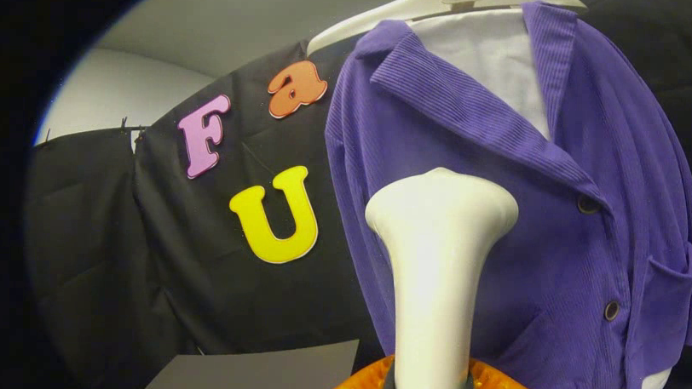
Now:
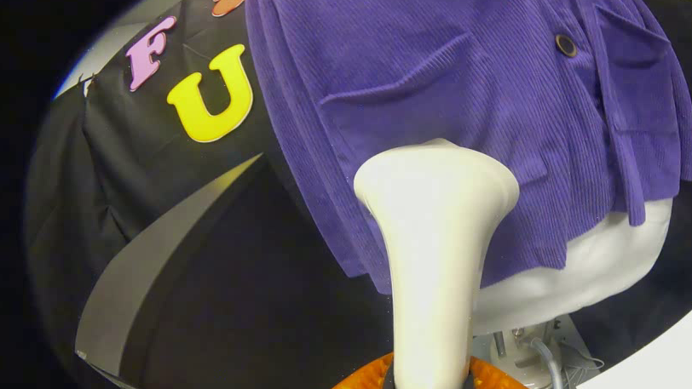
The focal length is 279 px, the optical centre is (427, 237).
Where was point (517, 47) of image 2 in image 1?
[581, 319]
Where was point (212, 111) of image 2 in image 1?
[277, 233]
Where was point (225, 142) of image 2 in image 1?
[291, 266]
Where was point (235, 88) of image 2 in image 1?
[300, 215]
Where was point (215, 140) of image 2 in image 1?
[280, 262]
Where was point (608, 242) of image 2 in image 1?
out of view
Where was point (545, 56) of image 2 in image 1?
[599, 327]
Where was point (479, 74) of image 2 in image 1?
[549, 338]
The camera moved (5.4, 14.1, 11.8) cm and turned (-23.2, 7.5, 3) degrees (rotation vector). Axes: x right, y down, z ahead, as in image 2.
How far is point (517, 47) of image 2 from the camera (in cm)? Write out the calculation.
Same point in image 1: (581, 319)
Lens distortion: too large to triangulate
Estimated depth ≈ 14.9 cm
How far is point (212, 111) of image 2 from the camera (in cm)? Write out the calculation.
Same point in image 1: (277, 233)
Lens distortion: too large to triangulate
Estimated depth ≈ 55.7 cm
